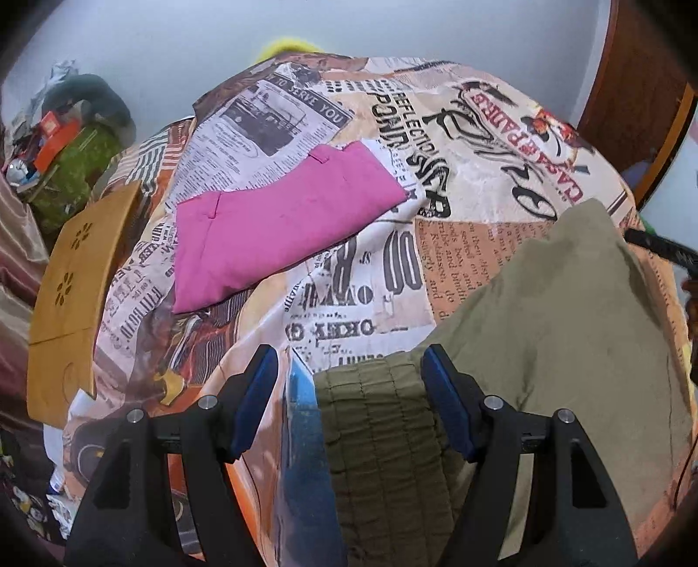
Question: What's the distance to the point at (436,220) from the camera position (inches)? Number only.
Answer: 9.2

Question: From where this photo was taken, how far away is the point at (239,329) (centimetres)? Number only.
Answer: 18.7

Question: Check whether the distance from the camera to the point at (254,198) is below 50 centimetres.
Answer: Yes

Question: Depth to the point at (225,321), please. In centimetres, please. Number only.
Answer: 22.4

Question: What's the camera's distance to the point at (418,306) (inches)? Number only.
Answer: 7.4

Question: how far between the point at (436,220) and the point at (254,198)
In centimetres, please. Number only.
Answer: 20.6

